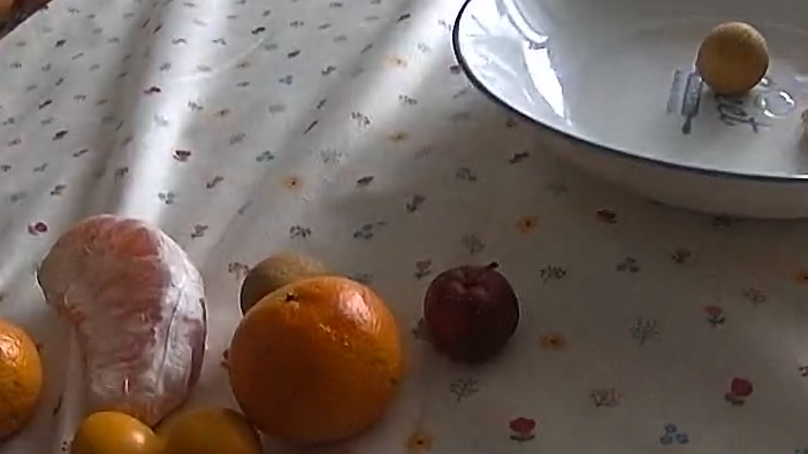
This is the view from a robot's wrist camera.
how far away is the white bowl from the camera in this shot
323 millimeters
Which of the dark red fruit seen at <472, 310> and the small round brown fruit seen at <733, 56> is at the greater distance from the camera?
The small round brown fruit
gripper aperture needed for the dark red fruit seen at <472, 310>?
25 millimeters
Straight-line distance, the small round brown fruit seen at <733, 56> to the dark red fruit seen at <472, 310>?
151 millimeters
